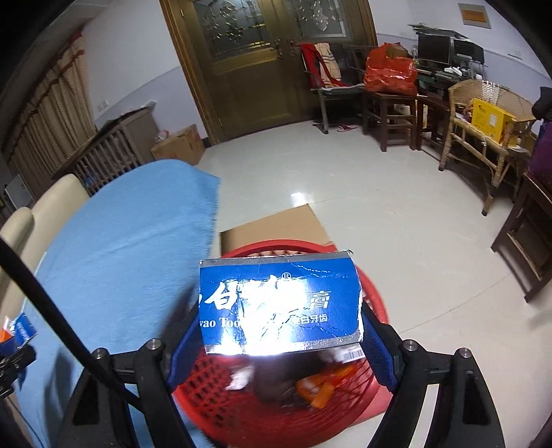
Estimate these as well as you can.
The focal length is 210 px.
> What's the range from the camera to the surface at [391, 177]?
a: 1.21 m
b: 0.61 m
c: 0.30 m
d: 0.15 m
a: 1.21 m
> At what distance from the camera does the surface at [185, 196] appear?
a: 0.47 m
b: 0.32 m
b: 0.32 m
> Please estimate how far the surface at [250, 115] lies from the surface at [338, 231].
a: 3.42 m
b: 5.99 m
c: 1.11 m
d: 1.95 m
d: 1.95 m
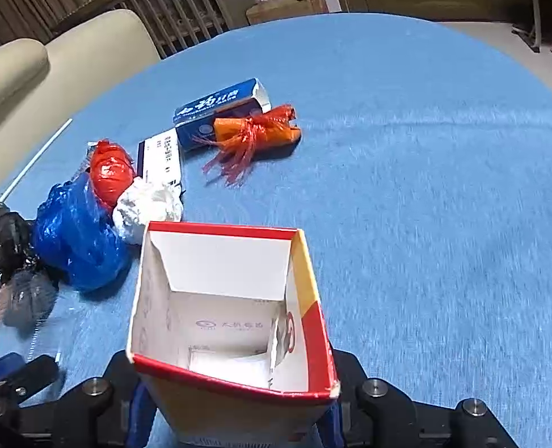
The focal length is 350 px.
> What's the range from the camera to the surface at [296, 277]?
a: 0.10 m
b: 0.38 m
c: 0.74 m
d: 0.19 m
a: 0.10 m
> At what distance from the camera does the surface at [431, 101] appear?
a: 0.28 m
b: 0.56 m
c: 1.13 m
a: 0.28 m
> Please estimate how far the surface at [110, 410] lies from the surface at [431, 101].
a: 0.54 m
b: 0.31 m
b: 0.31 m
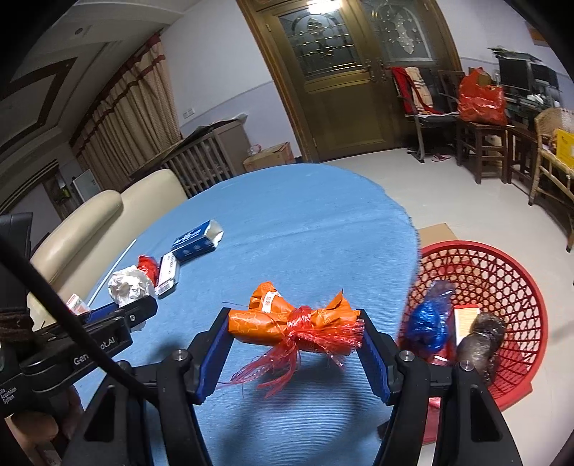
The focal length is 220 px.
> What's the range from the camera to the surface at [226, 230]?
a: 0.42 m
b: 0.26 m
a: 0.42 m
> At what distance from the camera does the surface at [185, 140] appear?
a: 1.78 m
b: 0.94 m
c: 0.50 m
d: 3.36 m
a: 1.78 m
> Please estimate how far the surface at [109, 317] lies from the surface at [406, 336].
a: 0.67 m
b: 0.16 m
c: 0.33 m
c: 0.33 m
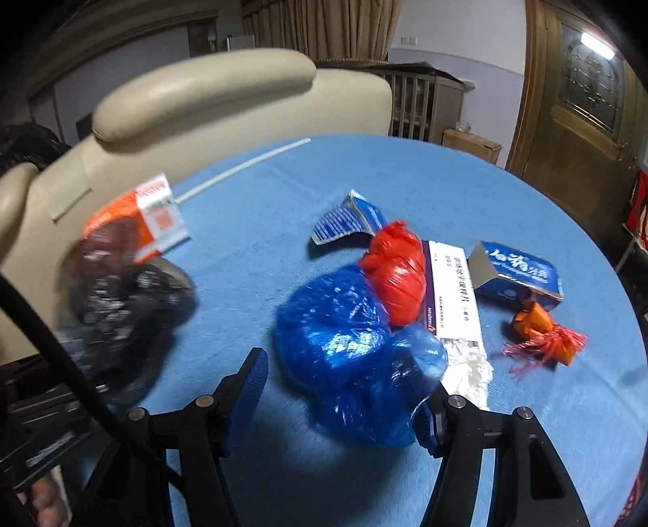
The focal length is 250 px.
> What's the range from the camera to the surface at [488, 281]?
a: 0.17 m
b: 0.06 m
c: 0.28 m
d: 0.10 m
a: 0.17 m
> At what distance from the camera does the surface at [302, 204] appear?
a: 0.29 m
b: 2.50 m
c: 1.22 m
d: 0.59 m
a: 0.29 m
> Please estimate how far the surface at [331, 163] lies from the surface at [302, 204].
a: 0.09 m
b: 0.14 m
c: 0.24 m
b: 0.14 m
